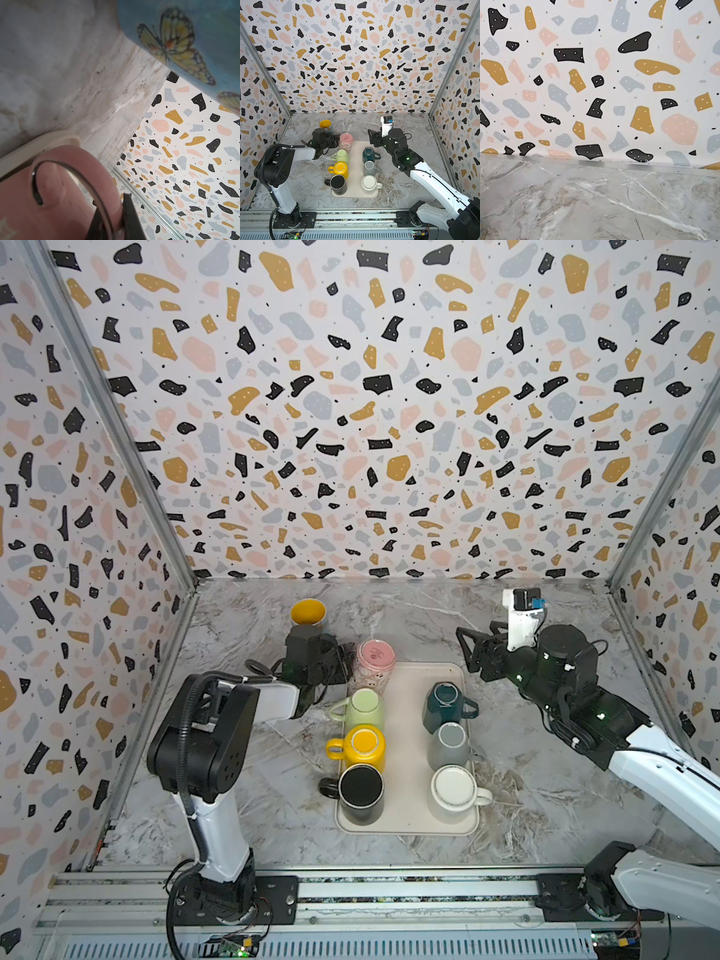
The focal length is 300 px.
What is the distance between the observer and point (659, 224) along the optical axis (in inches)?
19.05

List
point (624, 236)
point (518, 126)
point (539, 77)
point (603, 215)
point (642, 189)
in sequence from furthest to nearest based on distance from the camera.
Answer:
point (518, 126) → point (539, 77) → point (642, 189) → point (603, 215) → point (624, 236)

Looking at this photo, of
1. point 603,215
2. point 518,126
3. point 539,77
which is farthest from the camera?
point 518,126

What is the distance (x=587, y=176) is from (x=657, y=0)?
29.2cm

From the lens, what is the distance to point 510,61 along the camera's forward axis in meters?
0.58

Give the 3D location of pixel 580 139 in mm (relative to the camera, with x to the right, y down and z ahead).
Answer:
(-43, 39, 637)

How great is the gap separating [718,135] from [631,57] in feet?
0.62

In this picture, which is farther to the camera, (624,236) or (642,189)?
(642,189)

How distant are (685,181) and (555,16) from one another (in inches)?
13.16

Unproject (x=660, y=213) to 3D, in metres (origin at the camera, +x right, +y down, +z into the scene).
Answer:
(0.093, 0.141, 0.501)

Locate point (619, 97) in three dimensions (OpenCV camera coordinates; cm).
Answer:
(2.8, -3.4, 56.9)

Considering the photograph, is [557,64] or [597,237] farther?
[557,64]

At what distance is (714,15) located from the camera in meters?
0.48

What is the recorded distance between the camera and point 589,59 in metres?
0.55

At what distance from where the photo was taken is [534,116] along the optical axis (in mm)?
635

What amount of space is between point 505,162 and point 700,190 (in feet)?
1.29

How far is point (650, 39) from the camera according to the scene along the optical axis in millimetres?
509

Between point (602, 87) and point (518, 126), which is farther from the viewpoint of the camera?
point (518, 126)

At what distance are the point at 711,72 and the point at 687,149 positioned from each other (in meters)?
0.14

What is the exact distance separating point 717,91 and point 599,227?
0.27 m

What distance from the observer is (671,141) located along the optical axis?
0.59 m

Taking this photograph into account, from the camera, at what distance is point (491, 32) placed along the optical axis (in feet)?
1.83

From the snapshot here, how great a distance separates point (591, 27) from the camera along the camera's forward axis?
51.8cm
